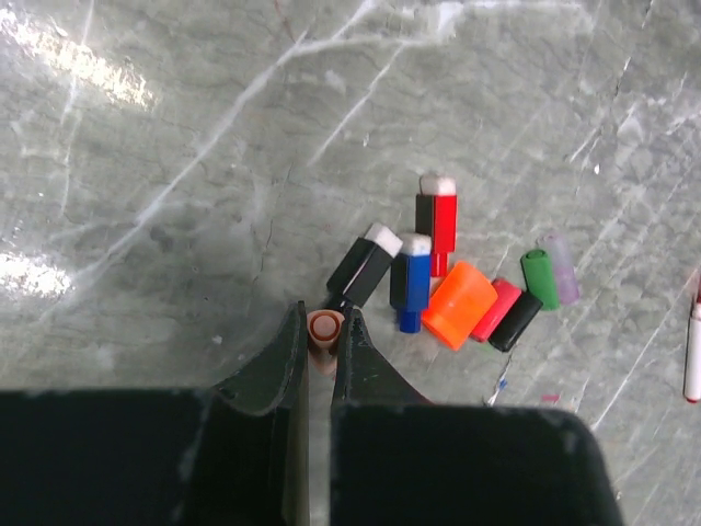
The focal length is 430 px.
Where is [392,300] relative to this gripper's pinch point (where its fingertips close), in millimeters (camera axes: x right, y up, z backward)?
(24, 3, -27)

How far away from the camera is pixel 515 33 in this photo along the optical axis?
0.183 meters

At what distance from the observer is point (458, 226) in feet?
0.618

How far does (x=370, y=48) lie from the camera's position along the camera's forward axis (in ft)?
0.503

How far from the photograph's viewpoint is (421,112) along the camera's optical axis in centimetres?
16.8

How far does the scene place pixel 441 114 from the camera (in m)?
0.173

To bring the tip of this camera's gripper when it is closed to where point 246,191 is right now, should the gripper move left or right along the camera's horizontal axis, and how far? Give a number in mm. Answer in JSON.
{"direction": "left", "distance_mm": 28}

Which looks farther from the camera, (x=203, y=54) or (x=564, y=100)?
(x=564, y=100)

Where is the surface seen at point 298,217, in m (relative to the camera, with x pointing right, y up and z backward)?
(-0.018, 0.017, -0.153)

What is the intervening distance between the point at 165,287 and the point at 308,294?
5.0 centimetres

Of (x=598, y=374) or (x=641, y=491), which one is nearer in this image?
(x=598, y=374)

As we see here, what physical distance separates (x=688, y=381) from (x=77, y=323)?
39.6cm

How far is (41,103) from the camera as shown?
0.368 feet

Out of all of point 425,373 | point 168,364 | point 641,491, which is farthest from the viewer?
point 641,491

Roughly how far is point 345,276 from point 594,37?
6.84 inches

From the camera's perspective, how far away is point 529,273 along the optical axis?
210 mm

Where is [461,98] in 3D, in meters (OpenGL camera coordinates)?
(0.047, 0.069, -0.176)

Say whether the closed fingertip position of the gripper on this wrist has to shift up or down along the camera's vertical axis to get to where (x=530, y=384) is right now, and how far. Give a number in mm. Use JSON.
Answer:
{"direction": "down", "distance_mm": 47}

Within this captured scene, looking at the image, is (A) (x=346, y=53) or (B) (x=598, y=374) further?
(B) (x=598, y=374)

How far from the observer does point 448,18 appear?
0.166 m

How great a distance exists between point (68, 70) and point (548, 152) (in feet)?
0.640

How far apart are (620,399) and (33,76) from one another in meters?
0.346

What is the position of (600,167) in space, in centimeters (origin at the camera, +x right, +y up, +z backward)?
(13.5, 5.3, -22.8)

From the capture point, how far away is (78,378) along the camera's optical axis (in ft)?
0.423

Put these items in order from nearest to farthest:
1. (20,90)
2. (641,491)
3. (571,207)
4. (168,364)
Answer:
(20,90) → (168,364) → (571,207) → (641,491)

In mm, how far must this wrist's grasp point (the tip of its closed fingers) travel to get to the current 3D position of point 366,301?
27

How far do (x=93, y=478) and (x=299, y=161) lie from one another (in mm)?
129
